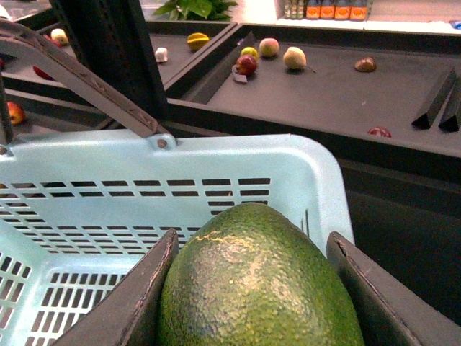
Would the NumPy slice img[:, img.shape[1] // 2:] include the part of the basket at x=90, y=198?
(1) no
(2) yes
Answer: 1
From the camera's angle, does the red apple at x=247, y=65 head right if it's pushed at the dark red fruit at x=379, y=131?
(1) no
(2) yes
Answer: 2
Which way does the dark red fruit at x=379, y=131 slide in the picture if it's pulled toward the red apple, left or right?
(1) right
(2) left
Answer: 2
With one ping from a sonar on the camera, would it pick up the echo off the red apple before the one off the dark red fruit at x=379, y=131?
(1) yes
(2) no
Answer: 2
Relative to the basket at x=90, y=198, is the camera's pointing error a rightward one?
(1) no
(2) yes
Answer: 2
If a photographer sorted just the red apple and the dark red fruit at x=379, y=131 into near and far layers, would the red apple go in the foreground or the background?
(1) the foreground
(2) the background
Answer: 2
